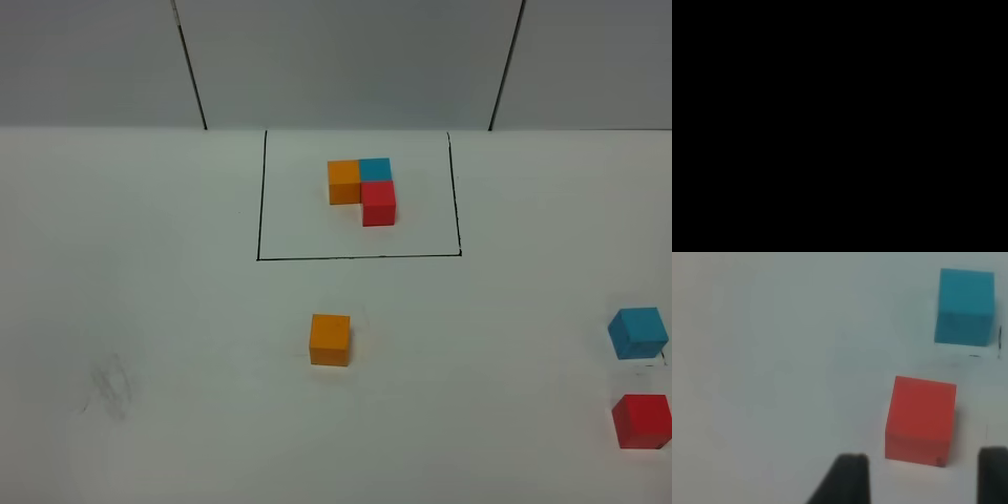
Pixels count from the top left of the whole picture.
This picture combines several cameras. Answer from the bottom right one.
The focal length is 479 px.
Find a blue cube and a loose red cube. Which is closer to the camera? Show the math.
Blue cube: at (964, 305), depth ≈ 39.6 cm
Loose red cube: at (921, 419), depth ≈ 33.8 cm
Depths: 33.8 < 39.6
Closer: loose red cube
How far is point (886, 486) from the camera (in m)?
0.350
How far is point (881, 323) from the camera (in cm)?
44.4
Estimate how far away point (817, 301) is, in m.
0.458
